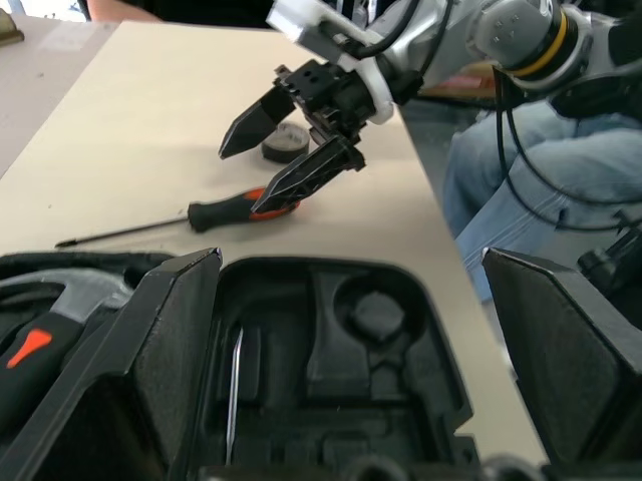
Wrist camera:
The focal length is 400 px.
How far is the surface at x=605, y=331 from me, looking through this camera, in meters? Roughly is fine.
Its depth is about 0.06 m.
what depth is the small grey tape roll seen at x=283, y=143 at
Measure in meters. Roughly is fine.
Looks like 0.39 m.
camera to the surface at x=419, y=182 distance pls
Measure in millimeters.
Roughly 388 mm from the viewpoint.
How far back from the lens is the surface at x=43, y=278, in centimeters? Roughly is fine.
I'd say 24 cm.
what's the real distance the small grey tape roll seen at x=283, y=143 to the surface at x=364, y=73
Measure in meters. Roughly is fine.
Around 0.14 m.
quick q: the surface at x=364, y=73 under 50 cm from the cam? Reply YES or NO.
YES
